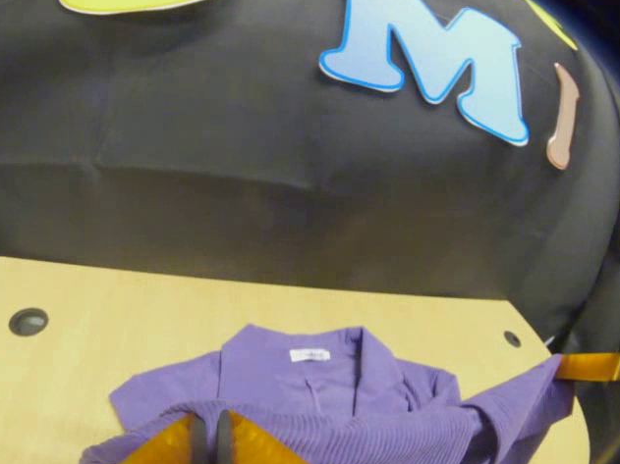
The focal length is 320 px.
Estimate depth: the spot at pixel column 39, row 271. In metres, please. 0.366 m
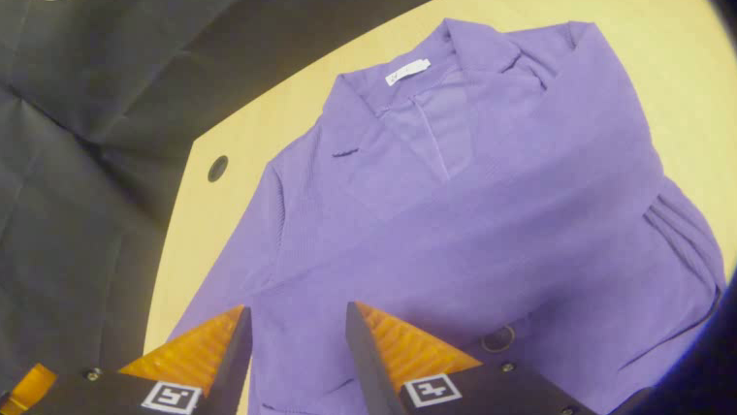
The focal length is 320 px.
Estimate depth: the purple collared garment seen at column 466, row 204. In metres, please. 0.223 m
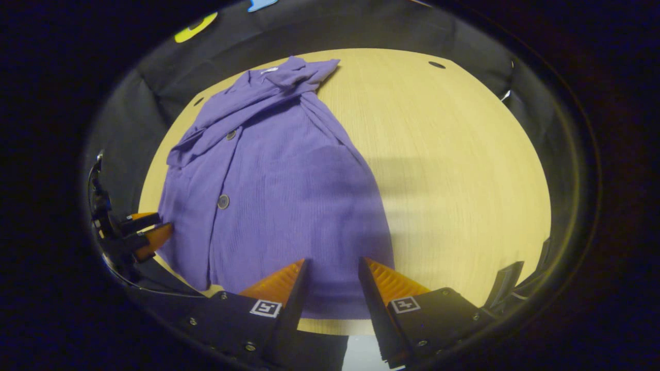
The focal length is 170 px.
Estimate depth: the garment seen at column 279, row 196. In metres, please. 0.176 m
